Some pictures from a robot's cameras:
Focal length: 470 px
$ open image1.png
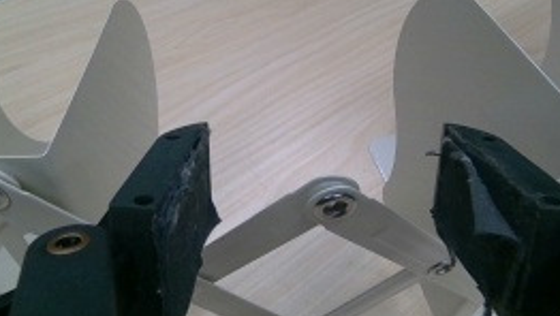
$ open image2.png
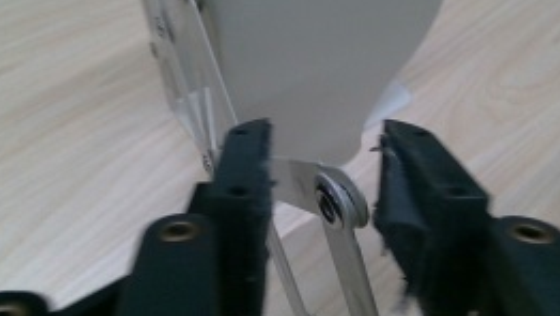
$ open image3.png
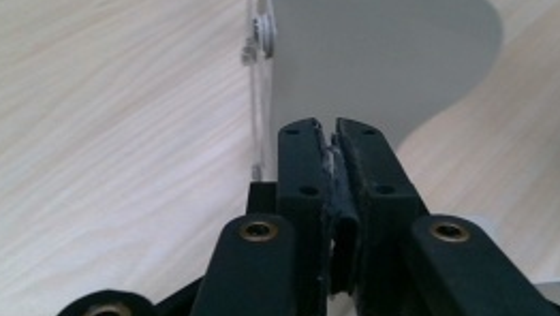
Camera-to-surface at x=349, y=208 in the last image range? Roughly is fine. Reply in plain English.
The camera sees the surface at x=349, y=208 in the last image at a depth of 9 cm.

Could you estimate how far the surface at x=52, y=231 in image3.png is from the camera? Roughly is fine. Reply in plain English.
The camera depth at the surface at x=52, y=231 in image3.png is 26 cm.

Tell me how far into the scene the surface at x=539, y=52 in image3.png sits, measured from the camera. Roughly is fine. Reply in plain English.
The distance from the camera to the surface at x=539, y=52 in image3.png comes out to 37 cm.

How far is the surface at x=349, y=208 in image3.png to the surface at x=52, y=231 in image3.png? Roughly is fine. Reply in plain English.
In the real scene, the surface at x=349, y=208 in image3.png and the surface at x=52, y=231 in image3.png are separated by 23 cm, point to point.

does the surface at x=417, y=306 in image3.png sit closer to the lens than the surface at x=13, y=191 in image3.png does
yes

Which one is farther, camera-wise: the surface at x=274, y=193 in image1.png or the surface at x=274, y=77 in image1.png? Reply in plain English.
Between the surface at x=274, y=193 in image1.png and the surface at x=274, y=77 in image1.png, the one lying at greater depth is the surface at x=274, y=77 in image1.png.

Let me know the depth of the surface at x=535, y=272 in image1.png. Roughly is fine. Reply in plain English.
Seen from the camera, the surface at x=535, y=272 in image1.png lies at a depth of 7 cm.

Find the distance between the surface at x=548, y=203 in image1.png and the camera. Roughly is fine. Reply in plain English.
The surface at x=548, y=203 in image1.png appears at a camera distance of 7 cm.

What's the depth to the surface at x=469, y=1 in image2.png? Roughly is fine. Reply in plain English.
The distance from the camera to the surface at x=469, y=1 in image2.png is 36 cm.

